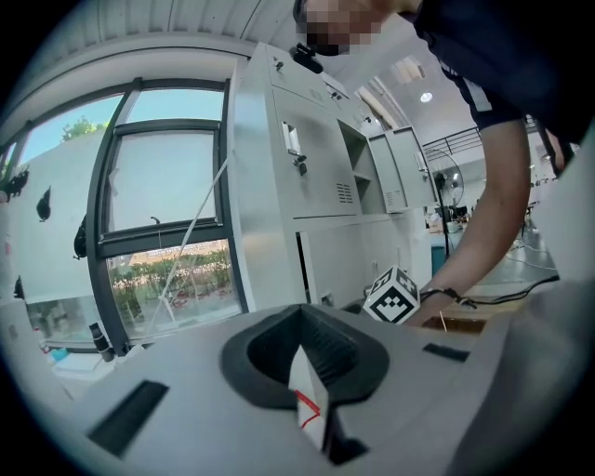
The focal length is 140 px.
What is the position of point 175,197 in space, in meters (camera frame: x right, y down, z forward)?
(-0.751, -0.242, 0.691)

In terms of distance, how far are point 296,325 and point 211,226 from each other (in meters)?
0.807

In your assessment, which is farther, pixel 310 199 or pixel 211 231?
pixel 211 231

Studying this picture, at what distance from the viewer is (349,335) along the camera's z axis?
0.065m

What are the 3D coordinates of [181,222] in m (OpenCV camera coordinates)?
(-0.684, -0.084, 0.695)

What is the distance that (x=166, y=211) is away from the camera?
65.4 cm

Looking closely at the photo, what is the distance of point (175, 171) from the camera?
68.3 centimetres

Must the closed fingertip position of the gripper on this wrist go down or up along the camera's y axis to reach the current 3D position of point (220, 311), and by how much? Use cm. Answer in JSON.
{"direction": "down", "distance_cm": 42.7}

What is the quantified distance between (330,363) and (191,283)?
932 millimetres

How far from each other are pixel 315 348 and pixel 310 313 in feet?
0.083

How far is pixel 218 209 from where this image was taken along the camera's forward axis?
70.6 cm

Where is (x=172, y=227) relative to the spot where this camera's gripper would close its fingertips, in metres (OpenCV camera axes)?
(-0.735, -0.109, 0.552)

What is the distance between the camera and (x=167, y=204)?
660 millimetres

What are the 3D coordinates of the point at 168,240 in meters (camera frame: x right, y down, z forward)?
(-0.732, 0.020, 0.638)

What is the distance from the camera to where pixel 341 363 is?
2.45 inches

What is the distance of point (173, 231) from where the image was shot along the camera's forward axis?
26.17 inches

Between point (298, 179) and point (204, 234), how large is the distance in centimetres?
66.4

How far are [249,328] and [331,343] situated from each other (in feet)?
0.162

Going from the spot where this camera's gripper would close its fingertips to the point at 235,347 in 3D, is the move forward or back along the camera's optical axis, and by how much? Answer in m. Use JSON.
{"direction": "back", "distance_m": 0.053}

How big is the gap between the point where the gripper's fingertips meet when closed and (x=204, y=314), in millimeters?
940

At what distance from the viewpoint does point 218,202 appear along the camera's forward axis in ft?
2.289

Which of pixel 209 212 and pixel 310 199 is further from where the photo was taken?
pixel 209 212

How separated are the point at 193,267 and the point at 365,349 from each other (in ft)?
3.093

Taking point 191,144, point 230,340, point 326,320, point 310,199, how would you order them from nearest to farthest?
point 230,340 < point 326,320 < point 310,199 < point 191,144

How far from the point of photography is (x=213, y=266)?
30.94 inches

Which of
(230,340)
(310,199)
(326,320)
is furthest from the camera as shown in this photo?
(310,199)

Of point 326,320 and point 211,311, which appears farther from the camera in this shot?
point 211,311
